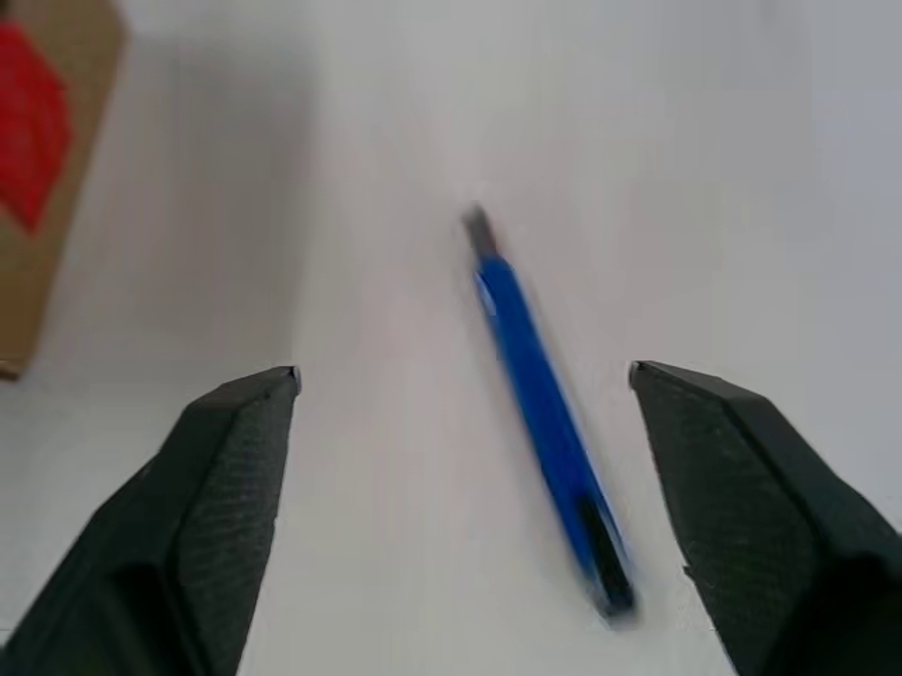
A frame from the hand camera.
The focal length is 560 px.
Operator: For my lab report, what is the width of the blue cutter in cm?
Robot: 1.4
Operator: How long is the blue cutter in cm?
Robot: 13.5
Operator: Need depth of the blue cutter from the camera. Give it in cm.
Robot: 16.9
